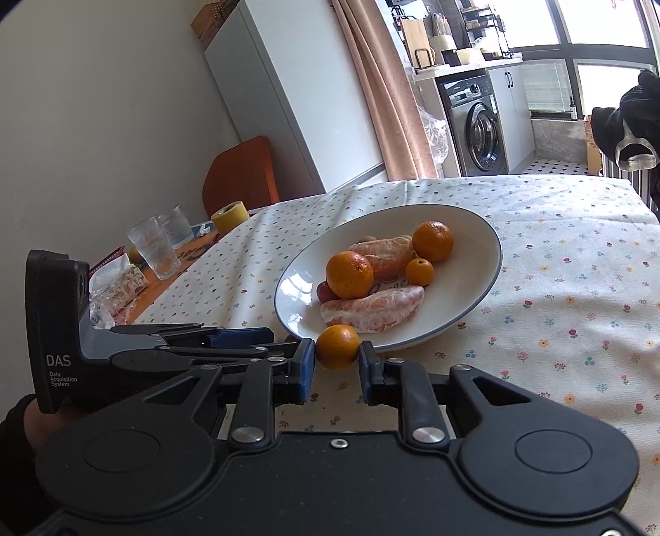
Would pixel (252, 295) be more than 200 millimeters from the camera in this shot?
Yes.
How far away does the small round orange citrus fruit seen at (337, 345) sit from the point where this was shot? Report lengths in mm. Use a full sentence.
In this image, the depth of the small round orange citrus fruit seen at (337, 345) is roughly 127 millimeters.
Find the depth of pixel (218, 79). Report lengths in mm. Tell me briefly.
The image puts pixel (218, 79) at a depth of 1162 millimeters.
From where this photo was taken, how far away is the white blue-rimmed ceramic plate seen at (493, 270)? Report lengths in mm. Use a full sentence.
From where the picture was taken, the white blue-rimmed ceramic plate seen at (493, 270) is about 205 millimeters away.
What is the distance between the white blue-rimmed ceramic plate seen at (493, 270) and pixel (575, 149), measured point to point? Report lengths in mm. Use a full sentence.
The direct distance between the white blue-rimmed ceramic plate seen at (493, 270) and pixel (575, 149) works out to 2678 millimeters.
